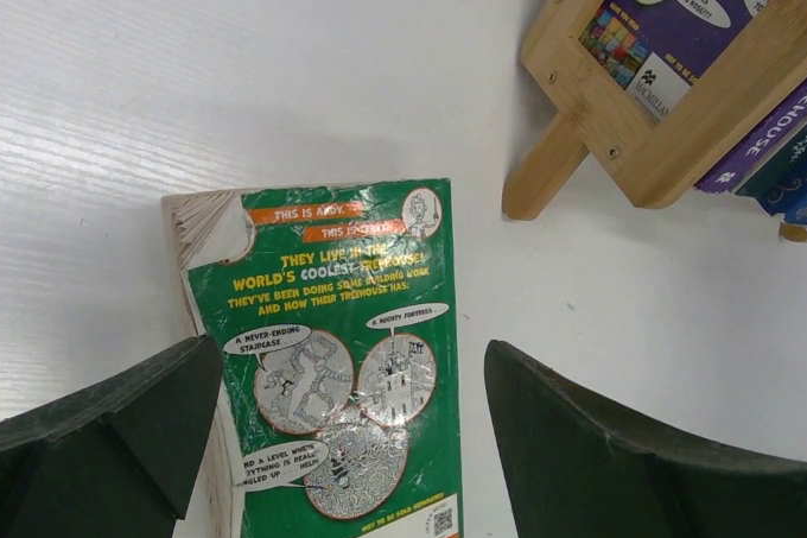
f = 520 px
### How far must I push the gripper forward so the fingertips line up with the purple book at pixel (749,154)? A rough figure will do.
Estimated 12 cm.

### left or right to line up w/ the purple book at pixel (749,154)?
That's right.

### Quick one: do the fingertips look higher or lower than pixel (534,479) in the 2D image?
In the 2D image, the fingertips appear higher than pixel (534,479).

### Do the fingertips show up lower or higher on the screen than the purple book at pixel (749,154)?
The fingertips are lower in the frame.

